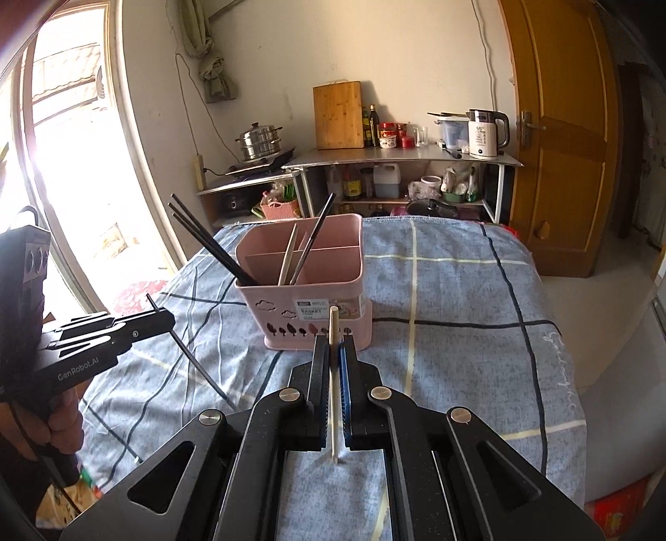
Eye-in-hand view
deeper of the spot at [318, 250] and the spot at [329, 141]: the spot at [329, 141]
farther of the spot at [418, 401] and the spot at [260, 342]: the spot at [260, 342]
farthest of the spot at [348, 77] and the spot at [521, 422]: the spot at [348, 77]
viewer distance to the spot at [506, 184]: 1049mm
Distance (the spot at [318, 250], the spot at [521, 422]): 302mm
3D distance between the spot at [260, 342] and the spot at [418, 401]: 227mm
